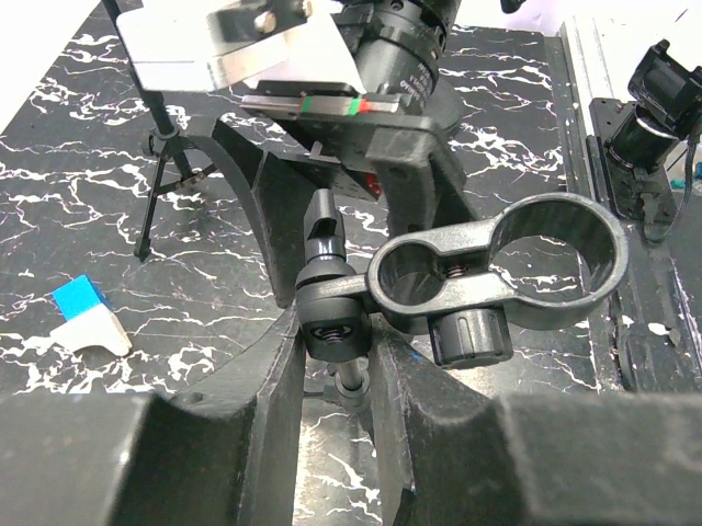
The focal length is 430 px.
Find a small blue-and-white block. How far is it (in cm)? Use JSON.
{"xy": [80, 319], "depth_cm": 38.0}
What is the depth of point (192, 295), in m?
0.429
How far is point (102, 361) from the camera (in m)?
0.395
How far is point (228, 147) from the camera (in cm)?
20.1
